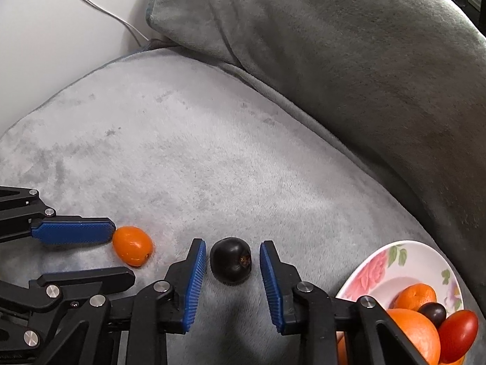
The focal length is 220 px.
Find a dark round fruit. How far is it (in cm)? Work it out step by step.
Pixel: (229, 254)
Opposite edges: (209, 261), (251, 261)
Apparent size = 251 − 209 = 42 px
Actual size ≈ 2.4 cm
Depth = focal length × actual size ÷ apparent size = 220 × 2.4 ÷ 42 = 12.6 cm
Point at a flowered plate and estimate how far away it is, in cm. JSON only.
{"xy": [399, 264], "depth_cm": 11.4}
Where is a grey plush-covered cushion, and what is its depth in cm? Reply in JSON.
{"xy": [162, 142], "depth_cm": 18.6}
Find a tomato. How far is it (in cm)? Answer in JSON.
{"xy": [133, 246], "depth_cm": 11.8}
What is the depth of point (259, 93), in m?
0.241
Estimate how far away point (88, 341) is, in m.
0.043
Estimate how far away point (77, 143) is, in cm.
17.9
